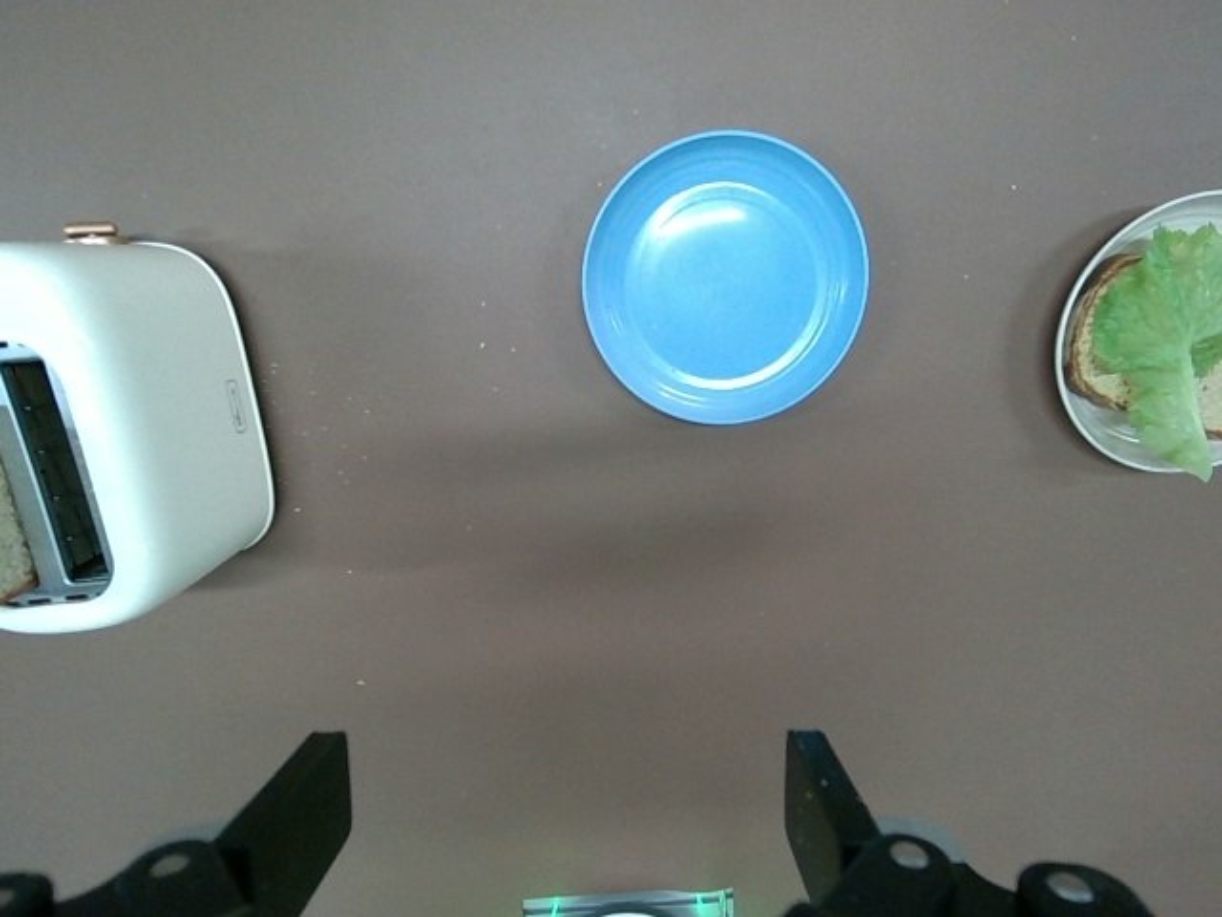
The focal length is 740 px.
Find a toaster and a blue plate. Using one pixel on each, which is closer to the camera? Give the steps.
Toaster: at (134, 447), depth ≈ 41.4 cm
Blue plate: at (728, 262), depth ≈ 52.5 cm
Compare the depths: 41.4 < 52.5
Answer: toaster
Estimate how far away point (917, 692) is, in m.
0.619
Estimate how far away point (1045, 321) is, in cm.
54.0
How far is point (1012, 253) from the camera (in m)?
0.527
